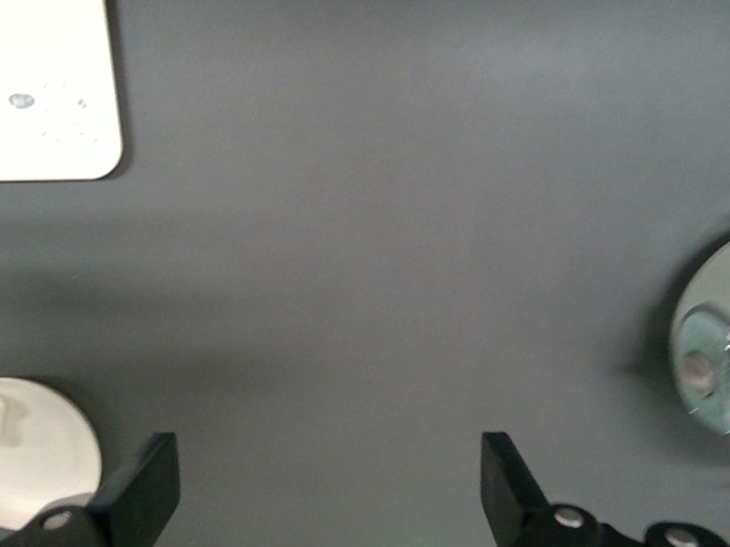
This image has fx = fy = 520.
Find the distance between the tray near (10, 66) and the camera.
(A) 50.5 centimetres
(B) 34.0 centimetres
A
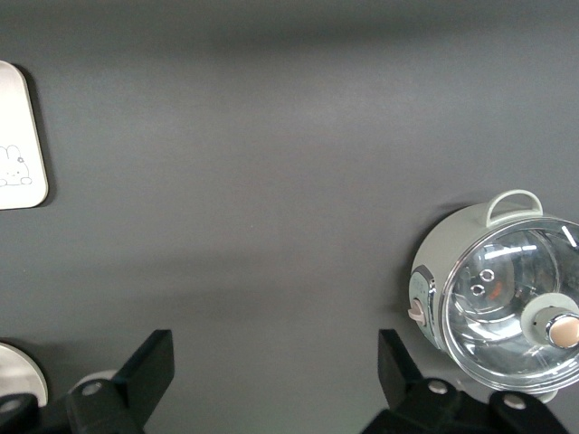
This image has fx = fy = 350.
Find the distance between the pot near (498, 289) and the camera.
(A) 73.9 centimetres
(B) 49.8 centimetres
B
